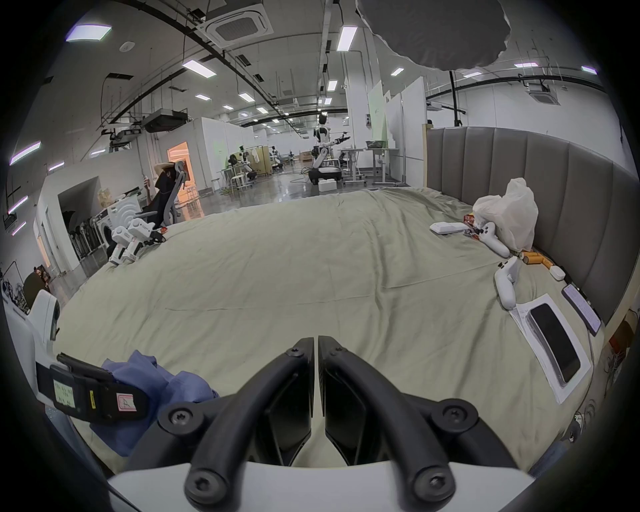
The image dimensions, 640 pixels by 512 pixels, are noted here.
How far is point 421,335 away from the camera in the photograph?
0.753ft

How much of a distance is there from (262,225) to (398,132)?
346.3 centimetres

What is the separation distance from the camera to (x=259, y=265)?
0.433m

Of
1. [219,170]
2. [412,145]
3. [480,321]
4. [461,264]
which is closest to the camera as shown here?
[480,321]

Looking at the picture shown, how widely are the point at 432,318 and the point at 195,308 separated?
428 millimetres

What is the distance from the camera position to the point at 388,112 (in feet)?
9.673

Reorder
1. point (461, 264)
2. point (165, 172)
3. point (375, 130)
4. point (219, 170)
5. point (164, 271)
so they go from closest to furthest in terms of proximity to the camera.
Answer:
point (461, 264), point (164, 271), point (165, 172), point (375, 130), point (219, 170)

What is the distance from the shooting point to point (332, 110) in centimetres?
549.9

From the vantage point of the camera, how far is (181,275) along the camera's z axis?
0.430m

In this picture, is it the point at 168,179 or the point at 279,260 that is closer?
the point at 279,260

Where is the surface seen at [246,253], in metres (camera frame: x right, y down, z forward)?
(-0.202, -0.009, 0.496)

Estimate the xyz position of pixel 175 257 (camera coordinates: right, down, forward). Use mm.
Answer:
(-507, 2, 540)

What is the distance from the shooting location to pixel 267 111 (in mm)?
5591

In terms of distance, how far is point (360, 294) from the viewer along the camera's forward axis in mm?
317

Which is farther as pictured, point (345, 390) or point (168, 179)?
point (168, 179)

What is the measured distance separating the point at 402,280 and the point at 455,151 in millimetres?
740

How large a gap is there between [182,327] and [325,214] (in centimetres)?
57.7

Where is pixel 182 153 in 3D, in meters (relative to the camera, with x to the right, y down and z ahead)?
(-4.929, -3.699, 4.929)

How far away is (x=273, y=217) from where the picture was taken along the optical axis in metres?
0.741

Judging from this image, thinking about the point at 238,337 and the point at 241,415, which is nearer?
the point at 241,415

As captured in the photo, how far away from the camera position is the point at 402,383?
17.7 cm

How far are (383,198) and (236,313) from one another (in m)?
0.749

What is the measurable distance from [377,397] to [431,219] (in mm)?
627
